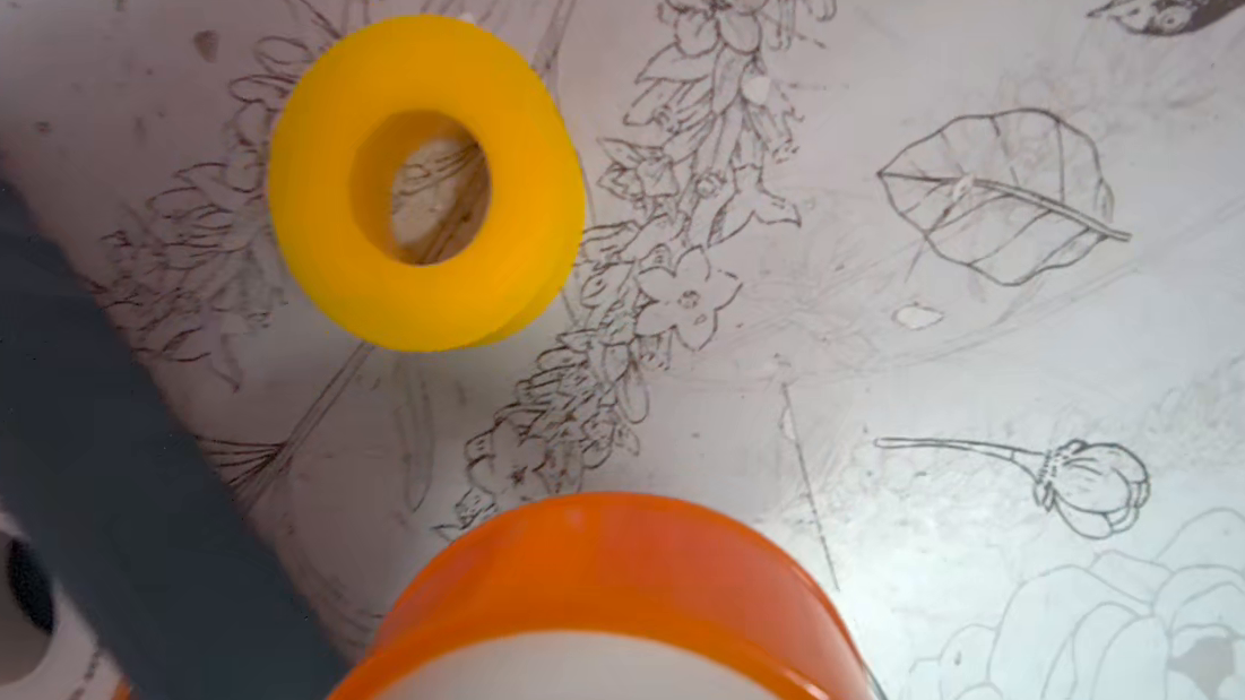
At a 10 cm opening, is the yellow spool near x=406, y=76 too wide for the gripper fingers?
No.

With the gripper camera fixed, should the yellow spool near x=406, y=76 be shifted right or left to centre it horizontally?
right

